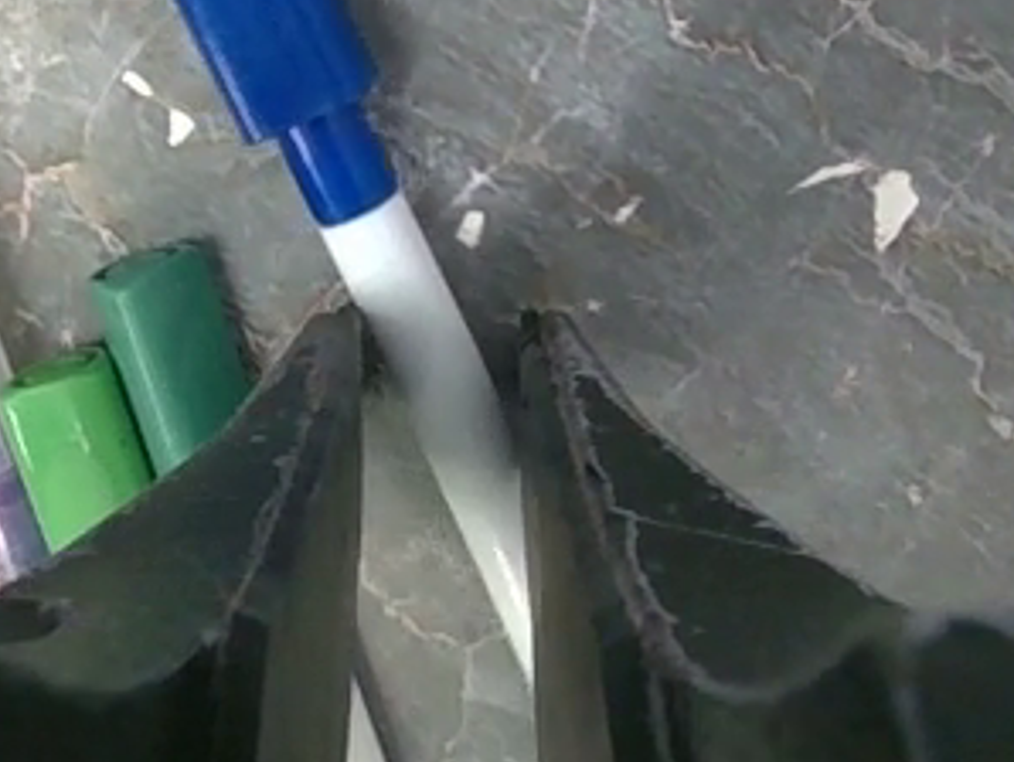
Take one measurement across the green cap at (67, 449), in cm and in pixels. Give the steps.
Real span ≈ 1.3 cm
Opposite edges: (17, 469), (134, 423)
Span in pixels = √((134 − 17)² + (469 − 423)²) = 126 px
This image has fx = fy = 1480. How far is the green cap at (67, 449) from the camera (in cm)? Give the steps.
Distance from the camera = focal length × real span / span in pixels = 1480 × 1.3 / 126 = 15.3 cm
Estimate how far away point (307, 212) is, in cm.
15.1
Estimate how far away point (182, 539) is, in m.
0.088
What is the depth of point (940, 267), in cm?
14.8
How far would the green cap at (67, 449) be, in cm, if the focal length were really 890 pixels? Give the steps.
Distance from the camera = focal length × real span / span in pixels = 890 × 1.3 / 126 = 9.2 cm
